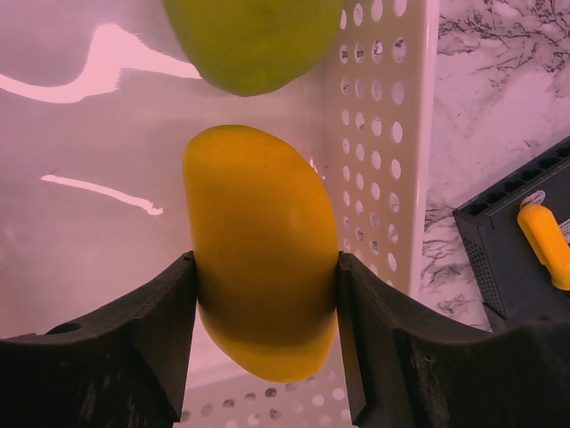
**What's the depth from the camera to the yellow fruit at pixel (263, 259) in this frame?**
4.7 in

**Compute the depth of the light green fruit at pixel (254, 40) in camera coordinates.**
4.6 in

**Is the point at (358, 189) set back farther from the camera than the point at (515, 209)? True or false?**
false

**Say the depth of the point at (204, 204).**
4.7 in

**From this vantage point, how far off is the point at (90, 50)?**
6.3 in

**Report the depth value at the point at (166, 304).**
3.7 in

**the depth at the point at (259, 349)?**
5.1 in

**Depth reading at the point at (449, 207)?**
9.7 in

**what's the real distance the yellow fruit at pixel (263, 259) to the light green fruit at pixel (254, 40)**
2.9 in

